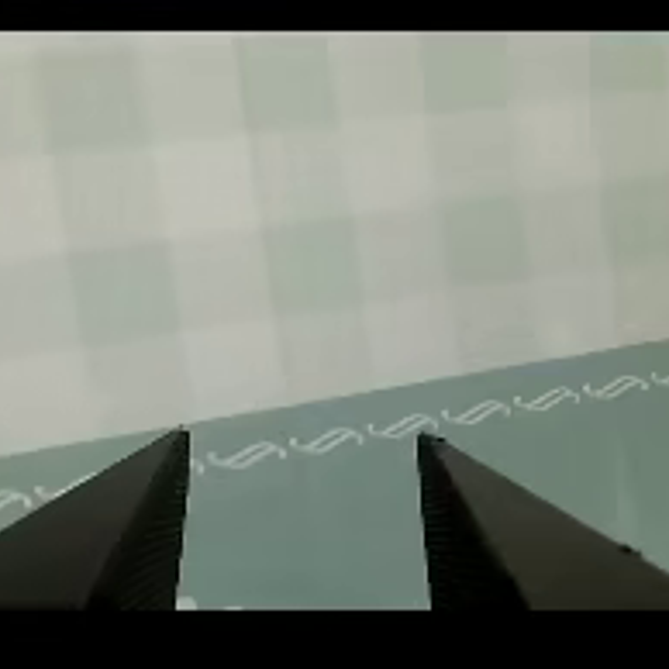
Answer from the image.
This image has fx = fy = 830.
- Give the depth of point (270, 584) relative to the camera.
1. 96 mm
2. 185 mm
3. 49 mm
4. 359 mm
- 4
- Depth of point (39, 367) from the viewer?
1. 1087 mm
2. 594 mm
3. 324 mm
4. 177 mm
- 3
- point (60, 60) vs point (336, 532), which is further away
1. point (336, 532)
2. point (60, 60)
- 1
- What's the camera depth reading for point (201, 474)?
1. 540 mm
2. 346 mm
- 2
